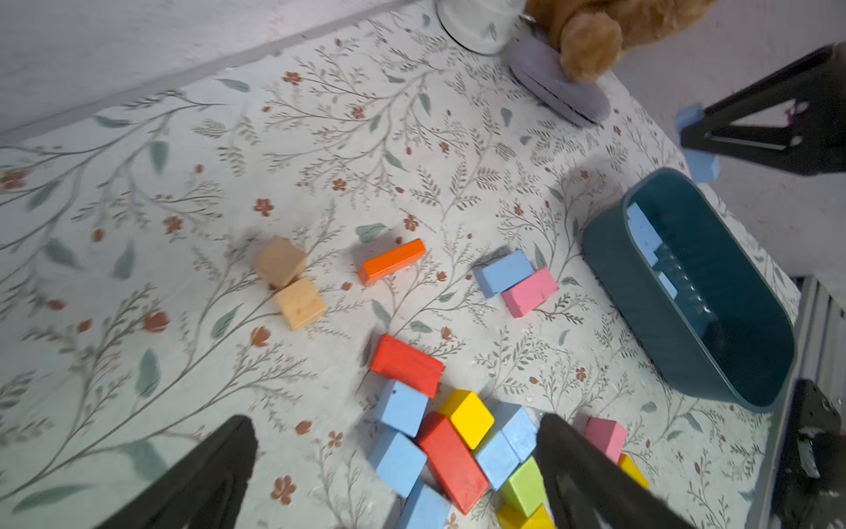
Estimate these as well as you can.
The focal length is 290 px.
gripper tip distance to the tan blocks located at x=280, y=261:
18.2 centimetres.
